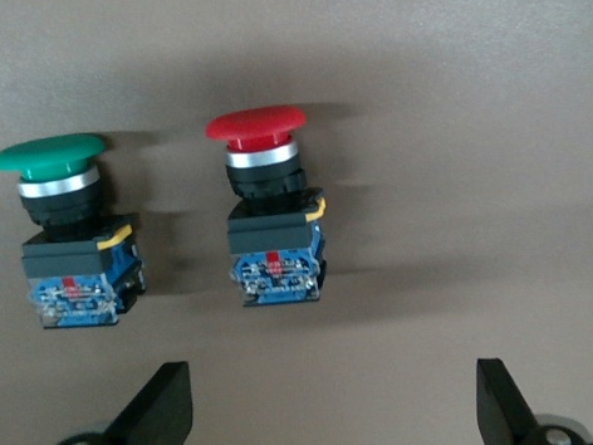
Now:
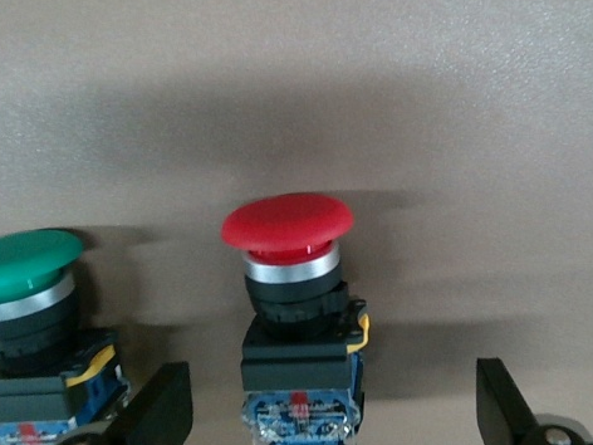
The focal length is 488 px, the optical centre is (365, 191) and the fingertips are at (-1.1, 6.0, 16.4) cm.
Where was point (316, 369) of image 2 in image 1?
[283, 234]
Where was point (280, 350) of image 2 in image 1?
[256, 220]
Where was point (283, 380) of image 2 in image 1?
[259, 244]
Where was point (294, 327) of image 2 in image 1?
[265, 203]
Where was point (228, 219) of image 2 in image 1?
[211, 121]
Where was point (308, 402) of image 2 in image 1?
[279, 260]
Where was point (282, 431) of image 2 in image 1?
[262, 285]
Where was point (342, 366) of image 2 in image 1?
[303, 230]
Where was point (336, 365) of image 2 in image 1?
[298, 229]
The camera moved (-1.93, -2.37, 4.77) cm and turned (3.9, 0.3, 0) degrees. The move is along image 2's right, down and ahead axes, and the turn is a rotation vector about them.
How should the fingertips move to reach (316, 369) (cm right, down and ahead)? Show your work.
Match in image 1: (283, 234)
Lens distortion: small
Corrected for the turn = (283, 234) rotated by (-3.9, -0.3, 0) degrees = (280, 268)
Parallax in y = 268 - 369 = -101 px
Pixels from centre = 268 - 191 = 77 px
Depth = (focal length × move down - pixels from centre × move ahead) / parallax = (488 × (-2.37) - 77 × 4.77) / (-101) = (-1156.56 - 367.29) / (-101) = -1523.85 / (-101) = 15.1 cm
Right of the camera = (x - centre x) × depth / focal length = (316 - 365) × 15.1 / 488 = -1.5 cm
Down from the camera = (y - centre y) × depth / focal length = (369 - 191) × 15.1 / 488 = 5.5 cm
Offset = (right, down, depth) - fingertips = (-1.5, 5.5, 15.1) - (-1.1, 6.0, 16.4) = (-0.4, -0.5, -1.3) cm
Would closing now pinch that exact spot? yes
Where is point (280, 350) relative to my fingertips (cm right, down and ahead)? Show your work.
Match in image 1: (256, 220)
Lens distortion: small
Corrected for the turn = (256, 220) rotated by (-3.9, -0.3, 0) degrees = (253, 254)
Parallax in y = 254 - 350 = -96 px
Pixels from centre = 254 - 191 = 63 px
Depth = (focal length × move down - pixels from centre × move ahead) / parallax = (488 × (-2.37) - 63 × 4.77) / (-96) = (-1156.56 - 300.51) / (-96) = -1457.07 / (-96) = 15.2 cm
Right of the camera = (x - centre x) × depth / focal length = (280 - 365) × 15.2 / 488 = -2.6 cm
Down from the camera = (y - centre y) × depth / focal length = (350 - 191) × 15.2 / 488 = 5.0 cm
Offset = (right, down, depth) - fingertips = (-2.6, 5.0, 15.2) - (-1.1, 6.0, 16.4) = (-1.5, -1.0, -1.2) cm
Would closing now pinch that exact spot? maybe
